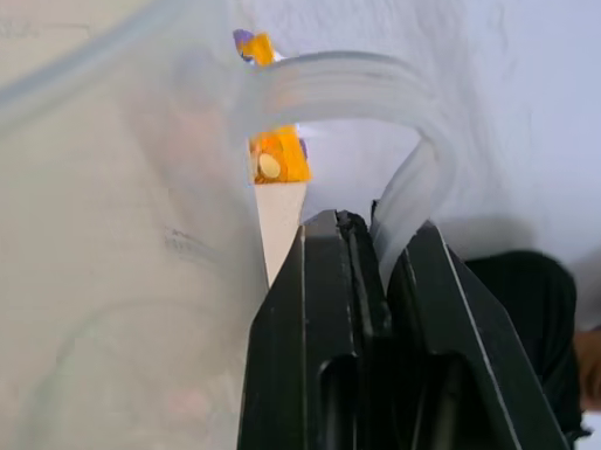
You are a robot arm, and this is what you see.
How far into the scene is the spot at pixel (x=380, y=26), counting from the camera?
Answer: 61.4 cm or so.
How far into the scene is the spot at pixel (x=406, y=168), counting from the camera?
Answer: 7.3 cm or so.
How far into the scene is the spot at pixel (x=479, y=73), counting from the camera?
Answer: 63.2 cm or so.
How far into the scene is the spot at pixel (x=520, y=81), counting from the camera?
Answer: 62.5 cm or so.
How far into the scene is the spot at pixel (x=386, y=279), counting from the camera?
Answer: 6.7 cm or so.
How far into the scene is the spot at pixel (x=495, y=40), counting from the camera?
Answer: 60.3 cm or so.
